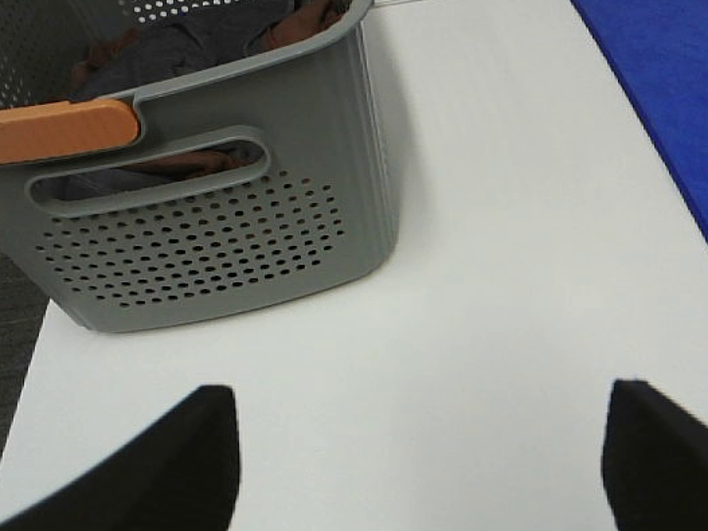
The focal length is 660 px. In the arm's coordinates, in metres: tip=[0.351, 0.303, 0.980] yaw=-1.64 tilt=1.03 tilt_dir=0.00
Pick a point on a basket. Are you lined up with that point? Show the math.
Basket: at (207, 218)
Where the gripper would land, going straight down: below the image
Gap right in the image ≈ -0.134 m
Gap up in the image ≈ 0.198 m
Image right, in the arm's axes = (cos(yaw), sin(yaw)) = (cos(-1.64), sin(-1.64)) = (-0.069, -0.998)
Image up, in the arm's axes = (-sin(yaw), cos(yaw)) = (0.998, -0.069)
Move = gap right × image right + gap up × image up = -0.134 × (-0.069, -0.998) + 0.198 × (0.998, -0.069) = (0.207, 0.120) m
Goal = tip + move = (0.351, 0.303) + (0.207, 0.120) = (0.558, 0.423) m
Length of the move = √(0.207² + 0.120²) = 0.239 m
Lined up (within 0.02 m)? 0.239 ≥ 0.02, so no
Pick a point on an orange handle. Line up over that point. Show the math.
Orange handle: at (59, 131)
Where the gripper would land, going straight down: below the image
Gap right in the image ≈ -0.169 m
Gap up in the image ≈ 0.179 m
Image right, in the arm's axes = (cos(yaw), sin(yaw)) = (cos(-1.64), sin(-1.64)) = (-0.069, -0.998)
Image up, in the arm's axes = (-sin(yaw), cos(yaw)) = (0.998, -0.069)
Move = gap right × image right + gap up × image up = -0.169 × (-0.069, -0.998) + 0.179 × (0.998, -0.069) = (0.190, 0.156) m
Goal = tip + move = (0.351, 0.303) + (0.190, 0.156) = (0.541, 0.459) m
Length of the move = √(0.190² + 0.156²) = 0.246 m
Lined up to begin with (within 0.02 m)? 0.246 ≥ 0.02, so no
